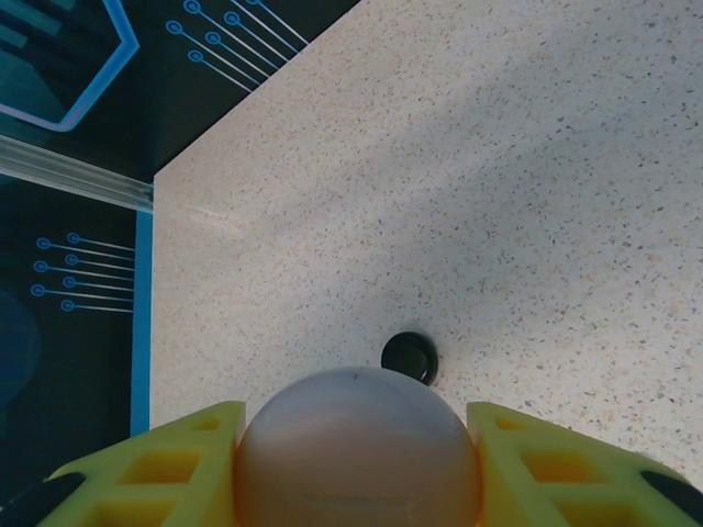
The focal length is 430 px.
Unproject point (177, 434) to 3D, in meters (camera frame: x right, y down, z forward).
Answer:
(-0.031, 0.030, 0.076)

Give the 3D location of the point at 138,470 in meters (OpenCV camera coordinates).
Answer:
(-0.035, 0.033, 0.070)

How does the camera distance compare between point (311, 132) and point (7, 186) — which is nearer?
point (311, 132)

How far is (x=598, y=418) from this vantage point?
26.7 cm

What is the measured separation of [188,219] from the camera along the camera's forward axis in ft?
2.083

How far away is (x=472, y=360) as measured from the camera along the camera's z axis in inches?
12.80

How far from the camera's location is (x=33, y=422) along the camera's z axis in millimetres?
567

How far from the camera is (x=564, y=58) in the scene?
1.060 ft

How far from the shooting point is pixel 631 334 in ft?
0.868

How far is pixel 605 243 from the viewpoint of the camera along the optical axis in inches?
11.12

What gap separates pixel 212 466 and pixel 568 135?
0.328 meters

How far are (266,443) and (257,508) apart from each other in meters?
0.011

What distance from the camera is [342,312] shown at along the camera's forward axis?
0.415 metres

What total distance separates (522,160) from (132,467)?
329mm

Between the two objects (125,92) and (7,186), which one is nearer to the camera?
(125,92)

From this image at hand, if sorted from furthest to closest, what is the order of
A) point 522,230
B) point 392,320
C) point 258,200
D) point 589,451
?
point 258,200 → point 392,320 → point 522,230 → point 589,451

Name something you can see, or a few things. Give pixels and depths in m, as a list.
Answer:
- round pale pink charging case (358, 456): 0.073 m
- small round black case (410, 356): 0.340 m

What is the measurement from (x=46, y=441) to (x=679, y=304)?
71.5 centimetres
